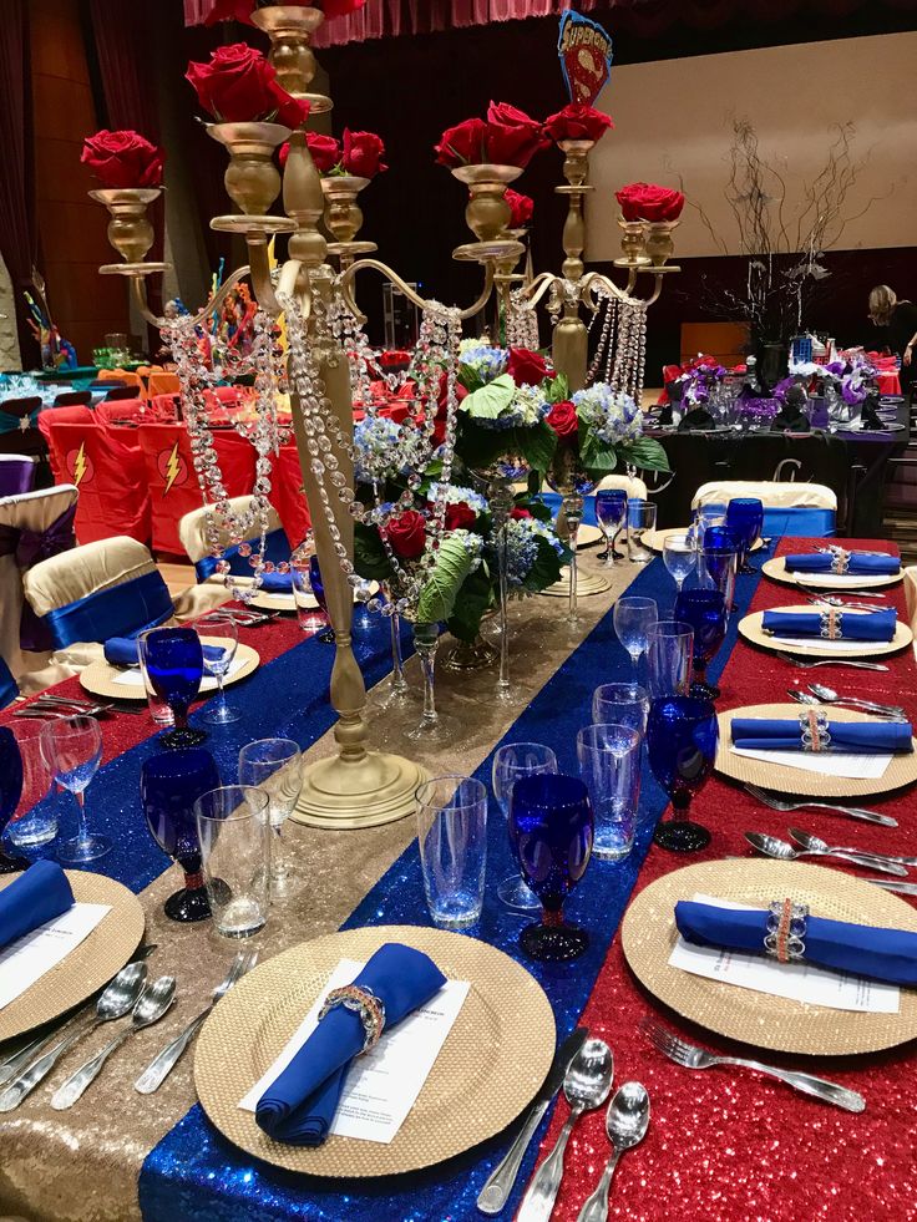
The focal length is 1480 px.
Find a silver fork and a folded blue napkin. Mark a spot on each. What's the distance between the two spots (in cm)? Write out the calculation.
Silver fork: at (783, 1075), depth ~ 123.7 cm
Folded blue napkin: at (340, 1044), depth ~ 122.6 cm
Gap across the image ~ 37.0 cm
Depth gap = 123.7 - 122.6 = 1.1 cm
Straight-line distance = sqrt(gap across the image**2 + depth gap**2) = sqrt(37.0**2 + 1.1**2) = 37.0 cm
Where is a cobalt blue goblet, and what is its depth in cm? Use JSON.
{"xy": [552, 857], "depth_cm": 137.5}
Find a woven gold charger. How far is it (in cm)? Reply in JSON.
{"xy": [454, 1083], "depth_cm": 123.1}
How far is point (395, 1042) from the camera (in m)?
1.279
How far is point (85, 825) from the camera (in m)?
1.717
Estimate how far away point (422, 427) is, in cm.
193.1
